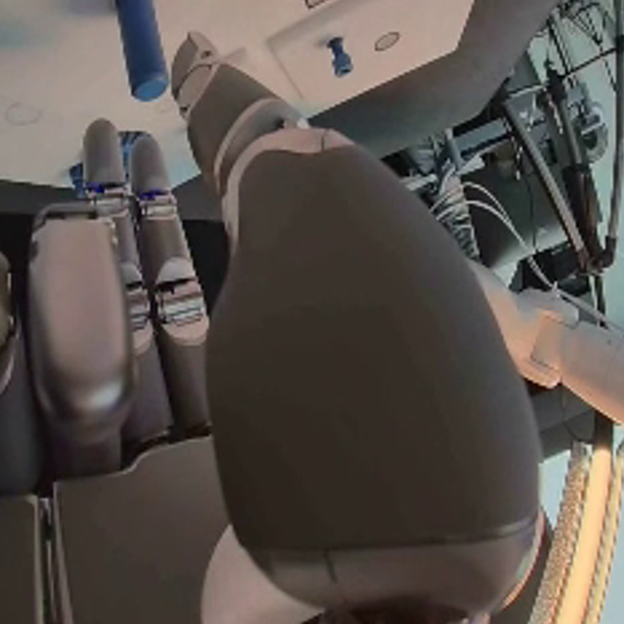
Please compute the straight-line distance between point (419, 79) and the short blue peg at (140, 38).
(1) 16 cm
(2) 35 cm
(2)
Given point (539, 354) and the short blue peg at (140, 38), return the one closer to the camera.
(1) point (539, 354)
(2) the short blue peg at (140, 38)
(2)
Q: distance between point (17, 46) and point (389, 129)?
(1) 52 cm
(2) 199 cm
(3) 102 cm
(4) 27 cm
(1)
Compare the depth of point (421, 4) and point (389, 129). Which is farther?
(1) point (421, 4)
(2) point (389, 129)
(2)
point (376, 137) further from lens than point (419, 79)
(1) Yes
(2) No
(1)
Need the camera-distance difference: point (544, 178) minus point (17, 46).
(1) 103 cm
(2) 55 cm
(2)
